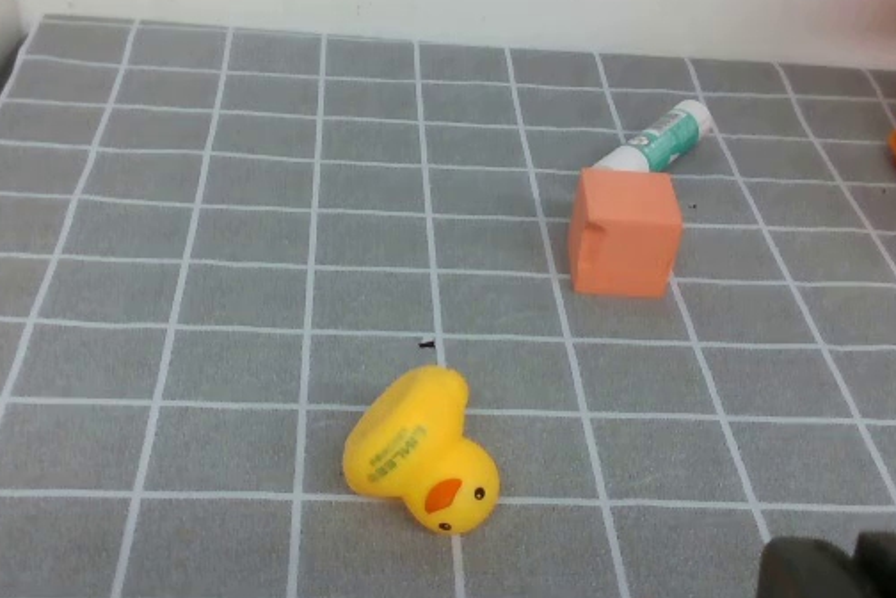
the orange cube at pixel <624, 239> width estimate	4 cm
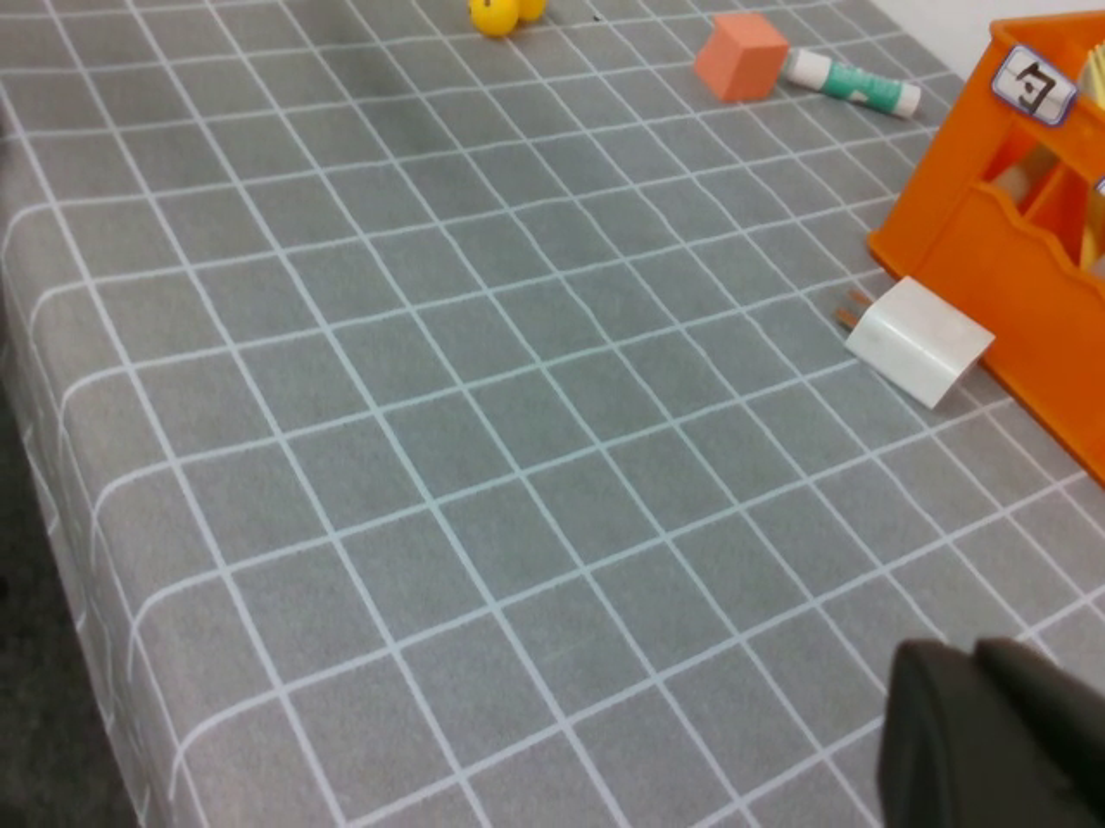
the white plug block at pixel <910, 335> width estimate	5 cm
